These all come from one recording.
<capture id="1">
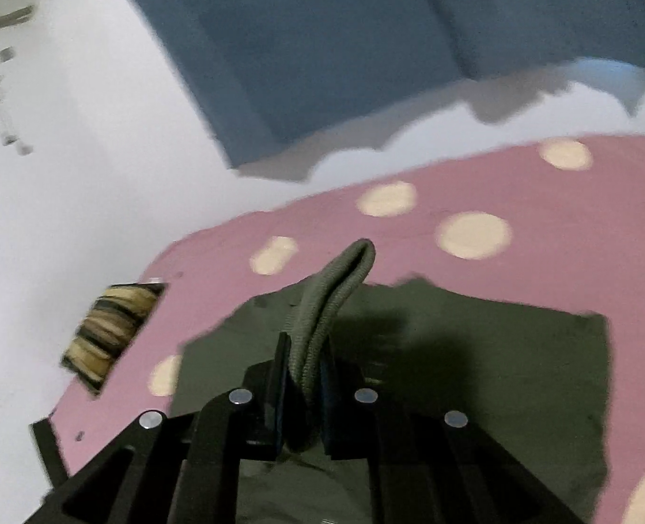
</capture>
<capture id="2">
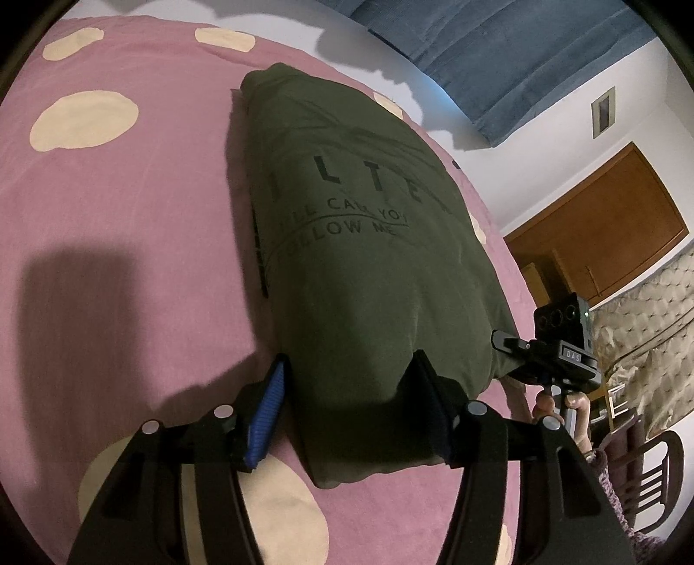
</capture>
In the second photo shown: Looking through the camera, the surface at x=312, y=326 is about 4.0 in away.
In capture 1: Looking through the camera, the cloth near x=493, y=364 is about 9.4 in away.
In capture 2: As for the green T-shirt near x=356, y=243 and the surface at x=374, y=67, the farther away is the surface at x=374, y=67.
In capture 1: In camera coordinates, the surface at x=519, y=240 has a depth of 13.0 in.
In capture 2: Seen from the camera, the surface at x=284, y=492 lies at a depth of 3.5 in.
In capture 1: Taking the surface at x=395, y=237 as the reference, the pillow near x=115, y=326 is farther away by 7.0 in.
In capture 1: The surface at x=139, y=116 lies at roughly 31.1 in from the camera.
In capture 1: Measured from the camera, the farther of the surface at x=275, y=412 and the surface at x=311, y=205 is the surface at x=311, y=205.
